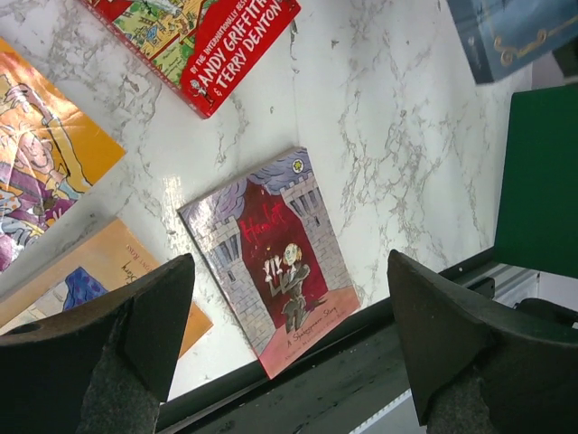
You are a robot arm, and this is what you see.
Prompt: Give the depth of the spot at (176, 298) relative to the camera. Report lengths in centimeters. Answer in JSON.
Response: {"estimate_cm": 12.6}

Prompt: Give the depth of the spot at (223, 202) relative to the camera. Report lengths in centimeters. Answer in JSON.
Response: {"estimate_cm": 30.2}

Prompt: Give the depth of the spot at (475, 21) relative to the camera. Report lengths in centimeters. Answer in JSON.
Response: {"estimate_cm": 20.1}

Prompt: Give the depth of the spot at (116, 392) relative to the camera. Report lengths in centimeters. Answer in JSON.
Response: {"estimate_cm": 8.5}

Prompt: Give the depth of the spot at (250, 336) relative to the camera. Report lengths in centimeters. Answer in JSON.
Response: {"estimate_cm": 33.7}

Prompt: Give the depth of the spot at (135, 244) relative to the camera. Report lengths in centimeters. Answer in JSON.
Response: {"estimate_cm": 25.2}

